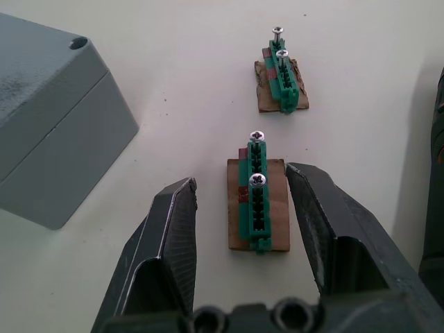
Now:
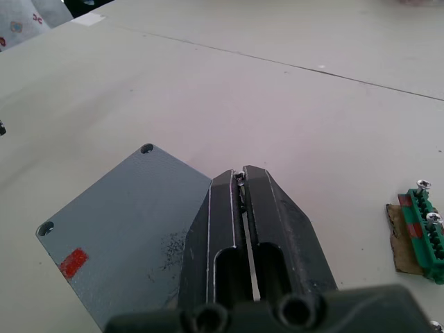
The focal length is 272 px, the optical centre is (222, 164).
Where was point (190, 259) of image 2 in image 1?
on the gripper
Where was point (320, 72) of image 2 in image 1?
out of view
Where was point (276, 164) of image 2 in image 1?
[163, 26]
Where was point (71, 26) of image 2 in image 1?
out of view
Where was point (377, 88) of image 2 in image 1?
out of view
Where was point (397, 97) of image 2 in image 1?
out of view
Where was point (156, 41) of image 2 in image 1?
out of view
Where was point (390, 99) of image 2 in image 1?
out of view
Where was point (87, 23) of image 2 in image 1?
out of view
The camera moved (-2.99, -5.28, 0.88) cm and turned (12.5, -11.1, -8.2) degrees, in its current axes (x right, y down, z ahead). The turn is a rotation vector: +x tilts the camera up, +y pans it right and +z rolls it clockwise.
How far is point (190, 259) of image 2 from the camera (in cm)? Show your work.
In image 1: it moves with the camera, so can't triangulate
Depth ≈ 6.8 cm
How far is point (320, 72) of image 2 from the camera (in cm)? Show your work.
In image 1: out of view, so can't triangulate
Depth ≈ 27.0 cm
